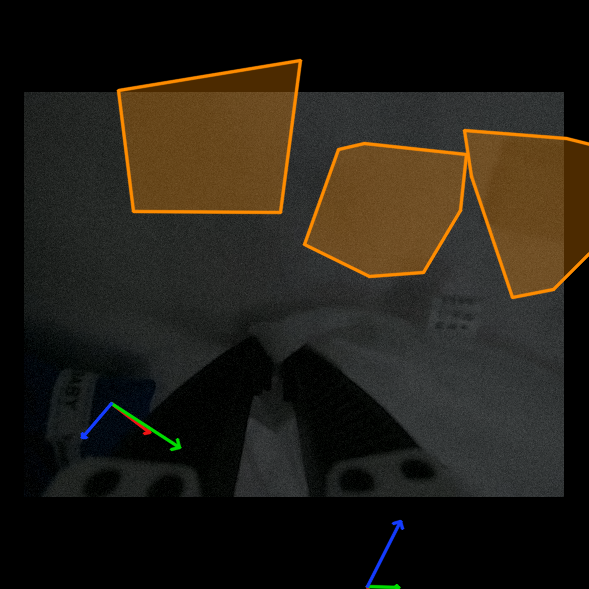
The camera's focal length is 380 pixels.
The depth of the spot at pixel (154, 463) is three inches.
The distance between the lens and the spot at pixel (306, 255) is five inches.
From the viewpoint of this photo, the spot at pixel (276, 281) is five inches away.
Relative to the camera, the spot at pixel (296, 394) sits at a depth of four inches.
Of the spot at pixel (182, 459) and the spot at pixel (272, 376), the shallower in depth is the spot at pixel (182, 459).
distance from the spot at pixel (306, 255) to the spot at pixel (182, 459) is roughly three inches
